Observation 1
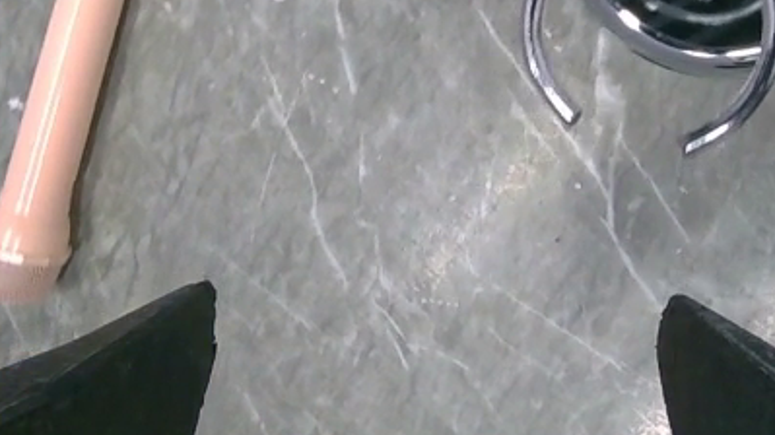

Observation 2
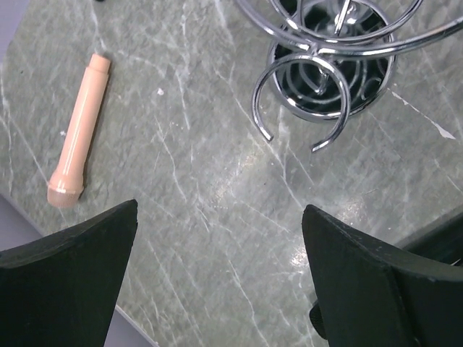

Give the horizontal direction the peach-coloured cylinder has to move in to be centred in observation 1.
right

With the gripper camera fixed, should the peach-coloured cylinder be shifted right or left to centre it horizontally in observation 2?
right

